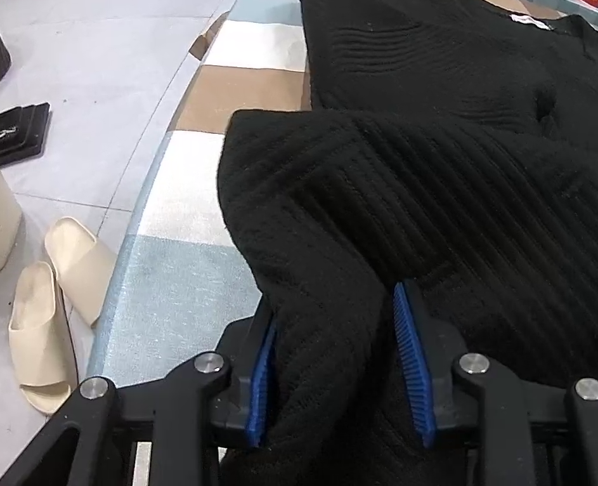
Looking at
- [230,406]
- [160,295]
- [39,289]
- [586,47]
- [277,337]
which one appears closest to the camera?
[230,406]

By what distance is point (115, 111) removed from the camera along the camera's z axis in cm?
108.6

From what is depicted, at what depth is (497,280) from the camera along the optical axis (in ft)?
0.420

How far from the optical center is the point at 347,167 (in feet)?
0.420

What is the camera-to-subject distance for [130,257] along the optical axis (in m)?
0.189

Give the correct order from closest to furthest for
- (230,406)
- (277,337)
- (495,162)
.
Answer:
(230,406)
(277,337)
(495,162)

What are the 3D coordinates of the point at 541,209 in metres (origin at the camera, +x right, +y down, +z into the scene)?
(0.090, -0.010, 0.127)

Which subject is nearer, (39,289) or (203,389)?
(203,389)

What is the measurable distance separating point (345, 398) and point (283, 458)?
0.077ft

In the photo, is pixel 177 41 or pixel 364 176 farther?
pixel 177 41

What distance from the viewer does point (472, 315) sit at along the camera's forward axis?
125mm

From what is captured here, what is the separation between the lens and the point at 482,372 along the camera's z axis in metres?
0.072

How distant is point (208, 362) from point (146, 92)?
126.4 cm

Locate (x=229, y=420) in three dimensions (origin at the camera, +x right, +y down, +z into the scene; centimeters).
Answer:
(-1.4, 3.4, 7.0)

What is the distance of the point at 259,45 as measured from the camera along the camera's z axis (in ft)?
0.972

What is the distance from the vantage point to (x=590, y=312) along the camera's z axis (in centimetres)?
11.6

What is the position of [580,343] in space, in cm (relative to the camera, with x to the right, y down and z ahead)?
(10.3, 4.2, 11.6)

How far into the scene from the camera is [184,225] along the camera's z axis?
200 millimetres

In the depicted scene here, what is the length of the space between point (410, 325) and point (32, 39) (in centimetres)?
201.7

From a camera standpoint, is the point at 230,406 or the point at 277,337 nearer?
the point at 230,406

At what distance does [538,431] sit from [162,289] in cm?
16.4

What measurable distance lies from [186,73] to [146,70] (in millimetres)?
157
